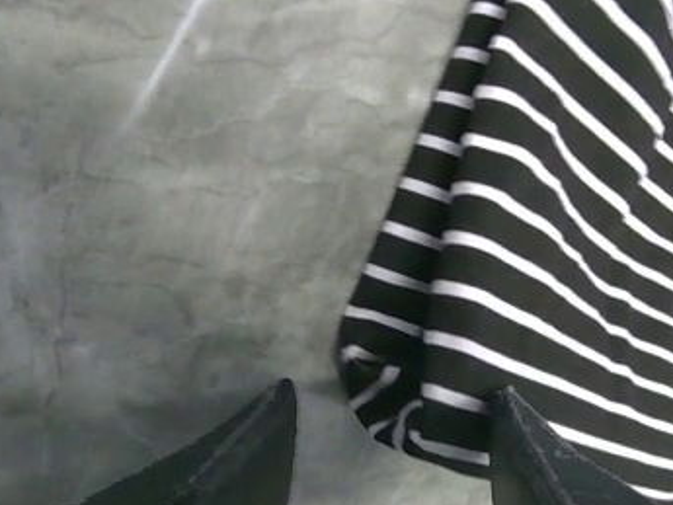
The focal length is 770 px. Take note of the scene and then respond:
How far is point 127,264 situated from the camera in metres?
0.129

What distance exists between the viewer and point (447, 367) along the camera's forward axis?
15.5 cm

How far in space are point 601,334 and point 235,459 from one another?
0.116 metres

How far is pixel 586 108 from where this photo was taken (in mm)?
166

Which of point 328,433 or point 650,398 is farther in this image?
point 650,398

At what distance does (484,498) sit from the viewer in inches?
7.89

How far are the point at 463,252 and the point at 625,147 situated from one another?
0.056 m

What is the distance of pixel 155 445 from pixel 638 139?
0.422ft

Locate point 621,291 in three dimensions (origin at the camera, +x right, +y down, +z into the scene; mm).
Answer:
(76, 10, 196)

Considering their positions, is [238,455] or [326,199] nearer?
[238,455]

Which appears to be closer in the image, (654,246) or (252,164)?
(252,164)

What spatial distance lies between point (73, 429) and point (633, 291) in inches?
5.71

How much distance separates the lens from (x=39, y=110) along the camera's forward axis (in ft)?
0.381

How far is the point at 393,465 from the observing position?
176 mm

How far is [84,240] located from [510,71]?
87 millimetres

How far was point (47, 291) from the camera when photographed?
4.81 inches

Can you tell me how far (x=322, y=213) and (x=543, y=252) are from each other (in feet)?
0.163

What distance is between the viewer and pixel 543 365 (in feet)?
0.561

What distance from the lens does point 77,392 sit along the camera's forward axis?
0.128 metres

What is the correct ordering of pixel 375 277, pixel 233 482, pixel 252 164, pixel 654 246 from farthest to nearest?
pixel 654 246, pixel 375 277, pixel 252 164, pixel 233 482

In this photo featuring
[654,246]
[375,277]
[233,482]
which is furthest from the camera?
[654,246]

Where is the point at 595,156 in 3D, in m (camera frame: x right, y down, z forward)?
(0.060, -0.022, 0.172)

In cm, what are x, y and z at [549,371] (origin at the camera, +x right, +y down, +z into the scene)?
(5.0, 2.8, 17.3)
